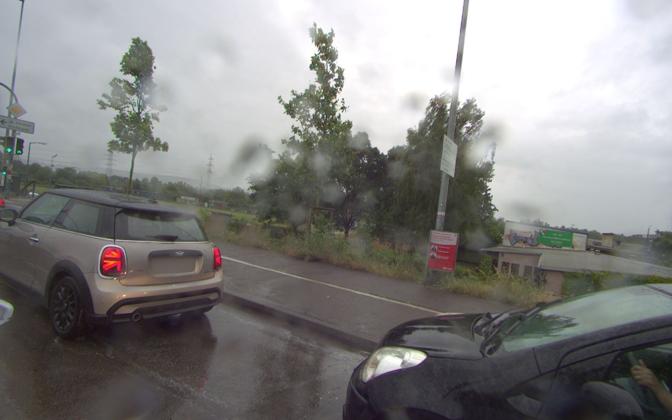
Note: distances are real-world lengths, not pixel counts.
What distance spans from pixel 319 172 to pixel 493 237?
47.7 metres

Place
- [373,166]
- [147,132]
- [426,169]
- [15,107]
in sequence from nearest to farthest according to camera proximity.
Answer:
[147,132] → [15,107] → [426,169] → [373,166]

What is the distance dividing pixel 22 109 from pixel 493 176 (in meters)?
52.0

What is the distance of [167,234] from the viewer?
13.1 feet

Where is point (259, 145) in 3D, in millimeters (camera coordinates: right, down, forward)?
(-9842, -9060, 43773)

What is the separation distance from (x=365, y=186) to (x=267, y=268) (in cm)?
3349

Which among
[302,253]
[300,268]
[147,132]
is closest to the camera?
[300,268]

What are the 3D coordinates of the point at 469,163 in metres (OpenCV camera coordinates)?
(12.91, -5.26, 33.90)

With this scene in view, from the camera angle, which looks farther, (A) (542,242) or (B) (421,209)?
(A) (542,242)

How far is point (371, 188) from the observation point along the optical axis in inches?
1691

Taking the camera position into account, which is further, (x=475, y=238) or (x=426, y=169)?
(x=475, y=238)

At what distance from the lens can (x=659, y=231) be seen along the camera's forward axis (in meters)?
71.8

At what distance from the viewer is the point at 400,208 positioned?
3522cm

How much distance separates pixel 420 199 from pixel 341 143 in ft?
77.0

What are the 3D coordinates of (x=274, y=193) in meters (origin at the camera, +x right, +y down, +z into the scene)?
(-8.39, -3.25, 45.72)

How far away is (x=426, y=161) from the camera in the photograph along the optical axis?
3385cm

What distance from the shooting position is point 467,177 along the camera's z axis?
3323 cm

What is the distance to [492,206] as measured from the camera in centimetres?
5012

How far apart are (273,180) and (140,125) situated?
25.3 meters

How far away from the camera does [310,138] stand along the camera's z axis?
9890 mm

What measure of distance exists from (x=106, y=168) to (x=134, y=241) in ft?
69.7

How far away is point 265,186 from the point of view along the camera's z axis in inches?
1685

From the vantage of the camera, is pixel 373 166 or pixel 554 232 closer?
pixel 373 166
